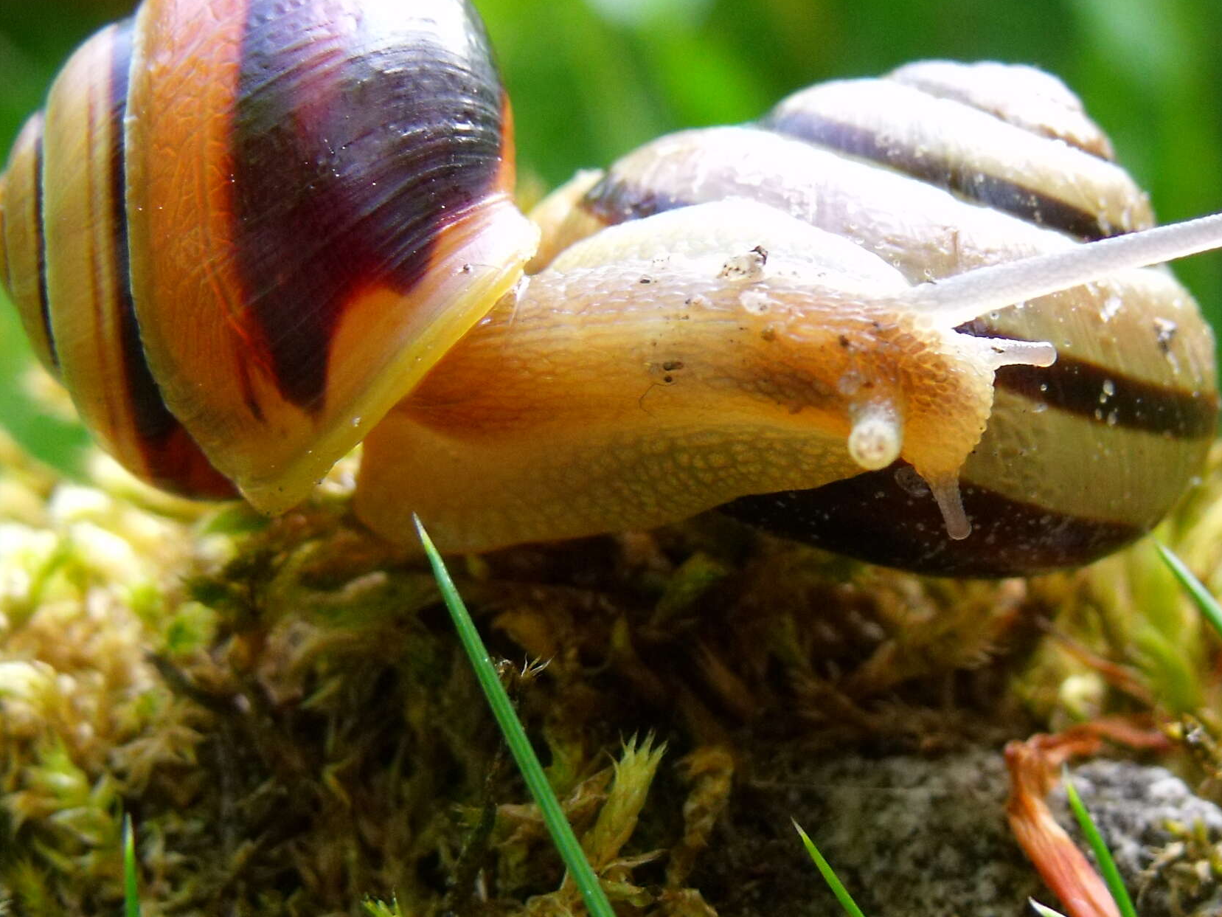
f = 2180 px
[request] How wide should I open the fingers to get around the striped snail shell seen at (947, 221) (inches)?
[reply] About 0.7 in.
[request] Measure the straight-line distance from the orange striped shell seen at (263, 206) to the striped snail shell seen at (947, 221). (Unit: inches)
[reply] About 0.8 in.
